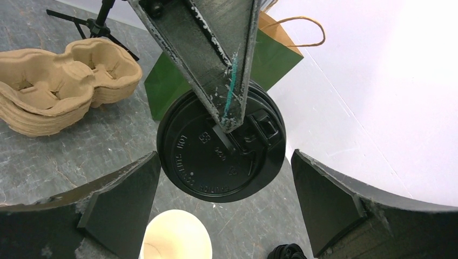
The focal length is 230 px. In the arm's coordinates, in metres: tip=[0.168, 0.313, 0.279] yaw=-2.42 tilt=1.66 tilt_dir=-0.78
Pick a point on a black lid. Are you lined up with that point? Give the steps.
Black lid: pixel (220, 165)
Spot straight below the gripper: (225, 156)
Gap right in the image ≈ 0.000 m
Gap up in the image ≈ -0.004 m
Image right, in the arm's axes = (cos(yaw), sin(yaw)) = (cos(-2.42), sin(-2.42)) = (-0.751, -0.661)
Image up, in the arm's axes = (-sin(yaw), cos(yaw)) = (0.661, -0.751)
Move = gap right * image right + gap up * image up = 0.000 * (-0.751, -0.661) + (-0.004) * (0.661, -0.751) = (-0.003, 0.003) m
Target = tip + move = (0.168, 0.313) + (-0.003, 0.003) = (0.165, 0.316) m
Length of the move = sqrt((-0.003)^2 + 0.003^2) = 0.004 m
Lined up (within 0.02 m)? 0.004 < 0.02, so yes
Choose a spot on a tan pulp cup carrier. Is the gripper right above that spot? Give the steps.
Tan pulp cup carrier: pixel (53, 83)
Spot straight below the gripper: (225, 156)
Gap right in the image ≈ -0.155 m
Gap up in the image ≈ 0.195 m
Image right, in the arm's axes = (cos(yaw), sin(yaw)) = (cos(-2.42), sin(-2.42)) = (-0.751, -0.661)
Image up, in the arm's axes = (-sin(yaw), cos(yaw)) = (0.661, -0.751)
Move = gap right * image right + gap up * image up = -0.155 * (-0.751, -0.661) + 0.195 * (0.661, -0.751) = (0.245, -0.044) m
Target = tip + move = (0.168, 0.313) + (0.245, -0.044) = (0.413, 0.269) m
Length of the move = sqrt(0.245^2 + (-0.044)^2) = 0.249 m
Lined up (within 0.02 m)? 0.249 >= 0.02, so no
